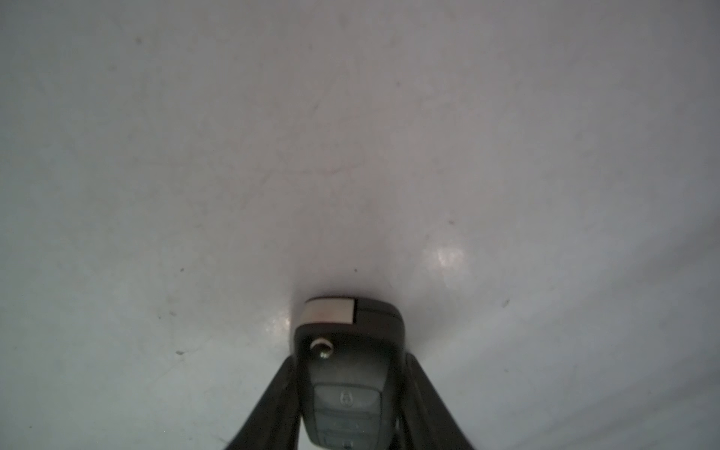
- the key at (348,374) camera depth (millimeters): 69
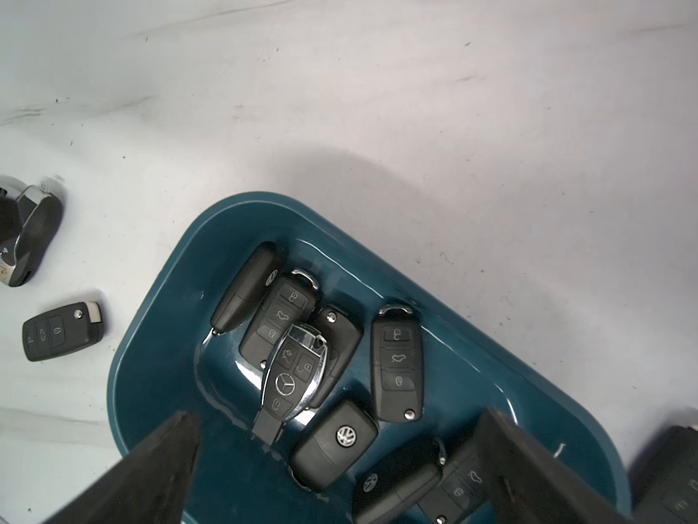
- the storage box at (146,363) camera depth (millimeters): 164
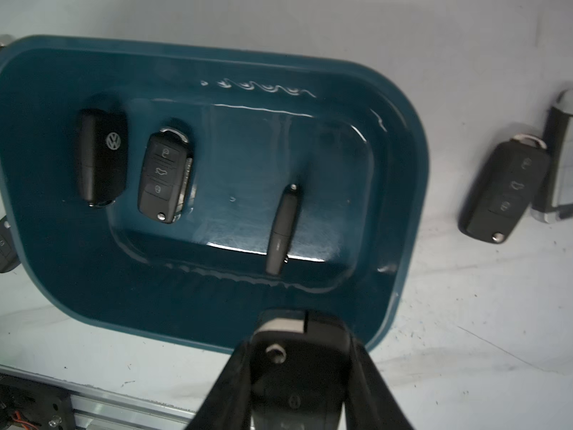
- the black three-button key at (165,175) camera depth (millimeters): 180
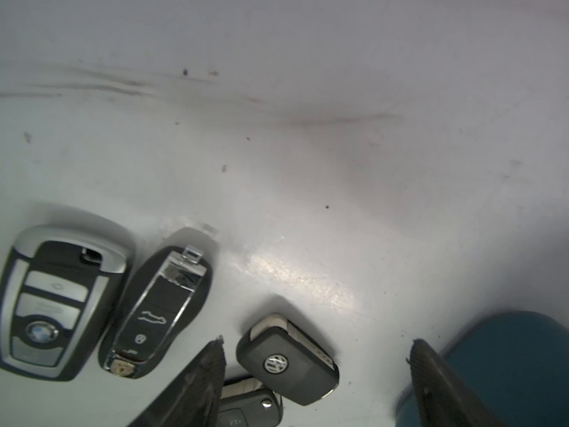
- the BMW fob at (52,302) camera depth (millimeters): 112
